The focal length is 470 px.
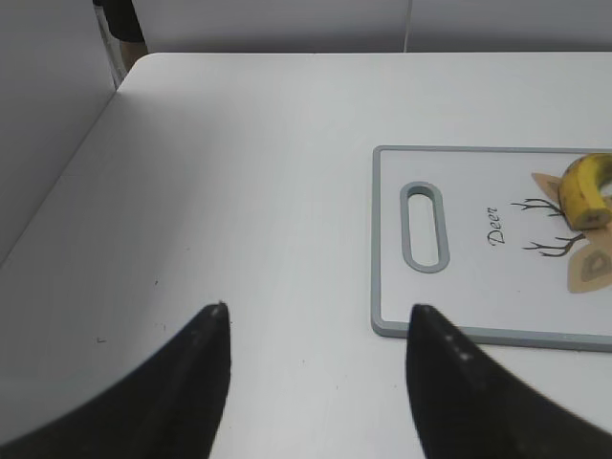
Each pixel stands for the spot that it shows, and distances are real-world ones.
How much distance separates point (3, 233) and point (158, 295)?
0.17m

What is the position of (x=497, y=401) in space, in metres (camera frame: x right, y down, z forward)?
(0.030, 0.030, 0.076)

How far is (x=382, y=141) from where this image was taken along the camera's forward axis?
0.54m

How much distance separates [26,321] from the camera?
412 millimetres

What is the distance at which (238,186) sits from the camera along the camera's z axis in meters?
0.51

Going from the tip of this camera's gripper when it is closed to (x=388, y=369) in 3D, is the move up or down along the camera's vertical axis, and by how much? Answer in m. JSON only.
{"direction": "down", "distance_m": 0.086}

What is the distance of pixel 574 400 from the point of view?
0.34 meters

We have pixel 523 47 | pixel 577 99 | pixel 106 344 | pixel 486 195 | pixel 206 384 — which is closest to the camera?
pixel 206 384

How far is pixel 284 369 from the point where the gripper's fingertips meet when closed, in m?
0.26

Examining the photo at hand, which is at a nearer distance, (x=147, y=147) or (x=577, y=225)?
(x=577, y=225)

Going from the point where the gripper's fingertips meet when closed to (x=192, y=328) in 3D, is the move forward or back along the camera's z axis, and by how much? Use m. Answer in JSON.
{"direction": "back", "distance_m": 0.019}

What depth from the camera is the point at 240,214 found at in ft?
1.57

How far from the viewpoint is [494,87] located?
591 millimetres

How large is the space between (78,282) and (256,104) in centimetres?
30.3

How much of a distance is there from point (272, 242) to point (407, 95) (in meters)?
0.28

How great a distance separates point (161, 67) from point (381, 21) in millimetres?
327

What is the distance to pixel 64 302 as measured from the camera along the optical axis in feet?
1.39

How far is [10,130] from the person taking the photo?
0.46 meters

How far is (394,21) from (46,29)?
1.474 ft

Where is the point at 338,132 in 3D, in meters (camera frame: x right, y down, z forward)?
(0.036, -0.098, 0.556)

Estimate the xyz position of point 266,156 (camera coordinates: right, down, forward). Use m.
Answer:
(-0.049, -0.067, 0.537)

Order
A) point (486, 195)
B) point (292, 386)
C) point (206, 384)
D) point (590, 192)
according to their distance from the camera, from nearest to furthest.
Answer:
point (206, 384), point (292, 386), point (590, 192), point (486, 195)

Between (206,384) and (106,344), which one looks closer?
(206,384)

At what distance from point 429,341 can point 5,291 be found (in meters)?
0.46

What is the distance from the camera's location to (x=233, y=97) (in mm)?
623

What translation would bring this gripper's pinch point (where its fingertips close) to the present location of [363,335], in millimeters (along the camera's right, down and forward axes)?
(42, 65, 259)

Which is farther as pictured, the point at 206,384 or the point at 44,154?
the point at 44,154
